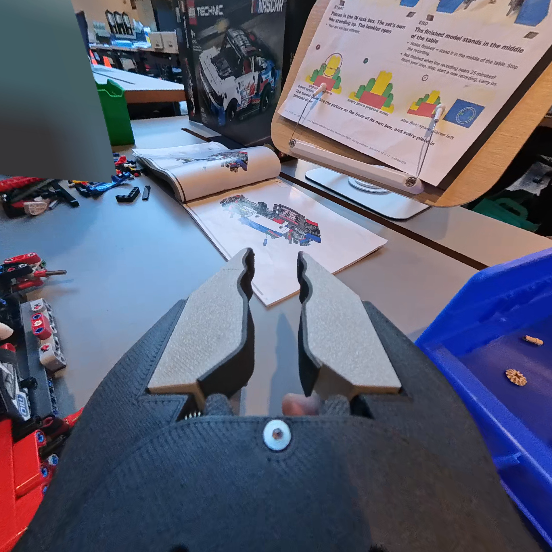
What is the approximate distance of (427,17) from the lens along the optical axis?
280 mm

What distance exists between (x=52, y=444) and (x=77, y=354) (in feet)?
0.306

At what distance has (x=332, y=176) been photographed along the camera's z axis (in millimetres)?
472

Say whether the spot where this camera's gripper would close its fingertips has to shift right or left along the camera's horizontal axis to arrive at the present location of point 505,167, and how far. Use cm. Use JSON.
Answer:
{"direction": "right", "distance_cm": 25.2}

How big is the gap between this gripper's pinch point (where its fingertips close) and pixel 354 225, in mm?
224

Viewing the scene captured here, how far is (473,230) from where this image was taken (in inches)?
14.09

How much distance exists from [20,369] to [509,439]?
303 mm

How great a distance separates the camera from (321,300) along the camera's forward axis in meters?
0.095

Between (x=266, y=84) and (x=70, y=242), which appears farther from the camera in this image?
(x=266, y=84)

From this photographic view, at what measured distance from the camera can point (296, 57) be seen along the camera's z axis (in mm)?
377

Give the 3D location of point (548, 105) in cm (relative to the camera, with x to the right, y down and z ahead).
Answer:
(27.5, -17.1, 23.3)

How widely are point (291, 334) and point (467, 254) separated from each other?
27.5 cm

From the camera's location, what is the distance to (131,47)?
9.969ft

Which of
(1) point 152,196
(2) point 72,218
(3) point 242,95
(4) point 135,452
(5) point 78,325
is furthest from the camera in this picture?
(3) point 242,95

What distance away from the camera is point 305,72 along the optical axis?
0.368 m

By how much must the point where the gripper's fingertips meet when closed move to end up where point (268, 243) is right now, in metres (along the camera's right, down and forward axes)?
(-0.009, -0.028, 0.146)

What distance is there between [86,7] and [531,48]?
775.1 centimetres

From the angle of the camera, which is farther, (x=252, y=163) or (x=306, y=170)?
(x=306, y=170)

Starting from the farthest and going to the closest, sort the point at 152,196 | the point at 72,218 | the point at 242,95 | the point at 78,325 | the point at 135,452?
the point at 242,95, the point at 152,196, the point at 72,218, the point at 78,325, the point at 135,452

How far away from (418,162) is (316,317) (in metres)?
0.304

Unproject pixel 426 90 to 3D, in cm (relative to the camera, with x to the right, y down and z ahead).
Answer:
(18.5, -22.8, 28.5)

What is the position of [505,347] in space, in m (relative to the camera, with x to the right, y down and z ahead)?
(0.204, 0.063, 0.205)

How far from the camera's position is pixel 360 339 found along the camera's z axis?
77 mm

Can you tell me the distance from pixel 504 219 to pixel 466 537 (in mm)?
1837

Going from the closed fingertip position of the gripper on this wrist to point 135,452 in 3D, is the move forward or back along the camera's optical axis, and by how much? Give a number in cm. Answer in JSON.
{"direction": "back", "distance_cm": 10.6}

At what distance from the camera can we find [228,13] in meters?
0.466

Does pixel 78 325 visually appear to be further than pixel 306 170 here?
No
